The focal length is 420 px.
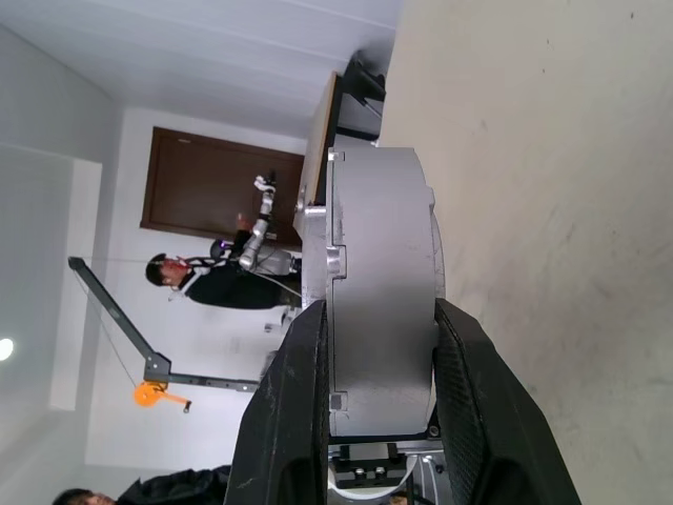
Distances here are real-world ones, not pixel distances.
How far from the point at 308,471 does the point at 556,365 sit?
200 mm

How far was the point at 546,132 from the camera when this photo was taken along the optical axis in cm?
25.6

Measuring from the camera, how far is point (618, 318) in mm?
185

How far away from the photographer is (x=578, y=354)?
0.20 meters

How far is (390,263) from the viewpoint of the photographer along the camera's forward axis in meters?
0.09

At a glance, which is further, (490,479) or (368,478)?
(368,478)

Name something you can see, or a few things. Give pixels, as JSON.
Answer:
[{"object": "person", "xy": [201, 278]}]

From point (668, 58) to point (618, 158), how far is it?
0.04 meters

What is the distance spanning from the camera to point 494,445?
0.06 metres

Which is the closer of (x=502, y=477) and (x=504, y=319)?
(x=502, y=477)

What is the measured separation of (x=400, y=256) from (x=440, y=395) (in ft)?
0.10

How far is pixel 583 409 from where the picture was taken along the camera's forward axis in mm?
197

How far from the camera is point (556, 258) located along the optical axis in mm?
230

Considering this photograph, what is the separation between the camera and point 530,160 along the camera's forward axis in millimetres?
267

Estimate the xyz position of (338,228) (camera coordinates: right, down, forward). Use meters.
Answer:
(0.002, -0.005, 0.093)

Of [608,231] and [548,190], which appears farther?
[548,190]

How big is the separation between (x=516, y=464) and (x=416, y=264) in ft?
0.14

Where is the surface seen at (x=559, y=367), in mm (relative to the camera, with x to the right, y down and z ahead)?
(120, 60, 214)
